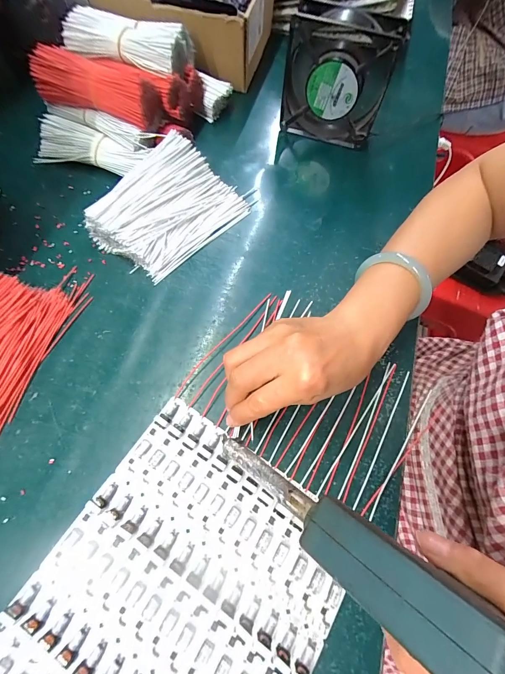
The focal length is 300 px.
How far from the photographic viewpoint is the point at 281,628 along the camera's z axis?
0.694 ft

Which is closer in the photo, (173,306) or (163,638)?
(163,638)

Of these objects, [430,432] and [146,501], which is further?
[430,432]

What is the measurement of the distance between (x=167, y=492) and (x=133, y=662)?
101 millimetres

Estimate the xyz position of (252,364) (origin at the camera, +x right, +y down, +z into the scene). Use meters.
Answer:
(0.000, 0.020, 0.218)

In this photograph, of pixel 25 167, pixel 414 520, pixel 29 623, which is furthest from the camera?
pixel 25 167

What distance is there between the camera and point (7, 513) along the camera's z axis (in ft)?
0.744

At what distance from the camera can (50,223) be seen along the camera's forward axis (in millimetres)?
330

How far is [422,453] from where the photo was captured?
30.3 cm

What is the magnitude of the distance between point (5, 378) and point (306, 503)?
267mm

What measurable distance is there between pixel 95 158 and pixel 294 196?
238mm

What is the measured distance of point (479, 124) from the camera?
824 millimetres

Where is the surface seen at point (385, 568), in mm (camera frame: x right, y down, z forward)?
(53, 92, 120)

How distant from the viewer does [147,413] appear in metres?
0.265

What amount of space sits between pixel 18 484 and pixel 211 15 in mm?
509

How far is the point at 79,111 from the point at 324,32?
28.1cm

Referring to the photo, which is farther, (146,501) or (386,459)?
(386,459)

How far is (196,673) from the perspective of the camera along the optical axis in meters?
0.200

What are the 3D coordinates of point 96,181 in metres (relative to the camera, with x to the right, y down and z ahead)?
(-0.183, -0.182, 0.355)

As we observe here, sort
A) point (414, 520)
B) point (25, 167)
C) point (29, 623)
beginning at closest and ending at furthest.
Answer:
point (29, 623)
point (414, 520)
point (25, 167)

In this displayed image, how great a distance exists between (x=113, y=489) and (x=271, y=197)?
1.125 ft

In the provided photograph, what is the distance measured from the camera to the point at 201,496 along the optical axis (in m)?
0.238

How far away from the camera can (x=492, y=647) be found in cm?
9.6
